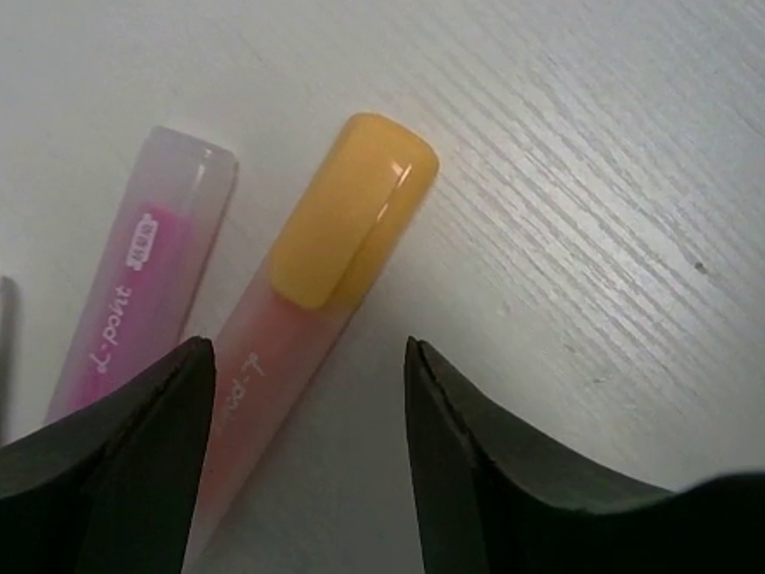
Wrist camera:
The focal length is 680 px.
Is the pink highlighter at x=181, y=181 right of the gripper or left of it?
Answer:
Left.
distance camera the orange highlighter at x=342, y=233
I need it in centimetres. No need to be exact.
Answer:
Approx. 15 centimetres.
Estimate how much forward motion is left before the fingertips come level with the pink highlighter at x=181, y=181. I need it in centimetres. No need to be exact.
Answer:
Approx. 3 centimetres.
